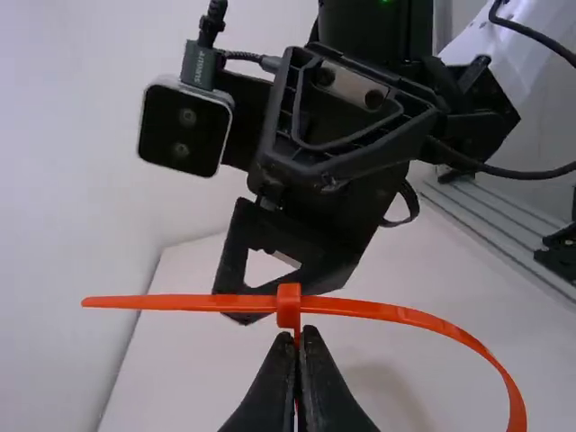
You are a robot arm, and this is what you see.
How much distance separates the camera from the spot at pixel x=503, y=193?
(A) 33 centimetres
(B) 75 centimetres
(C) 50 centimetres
B
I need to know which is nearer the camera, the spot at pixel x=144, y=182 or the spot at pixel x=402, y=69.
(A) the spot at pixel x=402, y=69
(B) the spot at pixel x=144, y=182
A
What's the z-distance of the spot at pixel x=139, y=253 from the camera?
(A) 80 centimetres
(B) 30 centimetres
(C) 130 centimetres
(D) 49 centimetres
A
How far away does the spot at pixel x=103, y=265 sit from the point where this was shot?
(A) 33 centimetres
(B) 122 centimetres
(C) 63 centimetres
C
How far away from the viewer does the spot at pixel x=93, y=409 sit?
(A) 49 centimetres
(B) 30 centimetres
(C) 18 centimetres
A
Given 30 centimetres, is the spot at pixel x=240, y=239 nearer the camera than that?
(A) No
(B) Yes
B
